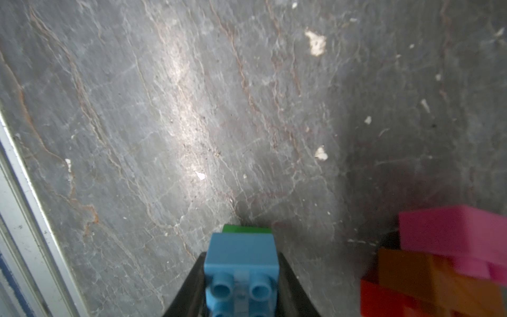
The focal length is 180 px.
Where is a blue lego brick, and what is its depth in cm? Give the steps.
Pixel: (242, 267)
Edge pixels: (205, 274), (278, 274)
Span in pixels = 278 - 205 = 73 px
Actual span ≈ 3.1 cm
Distance = focal length × actual span / span in pixels = 180 × 3.1 / 73 = 7.6 cm
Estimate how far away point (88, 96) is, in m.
0.105
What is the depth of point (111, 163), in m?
0.115
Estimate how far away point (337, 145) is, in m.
0.097
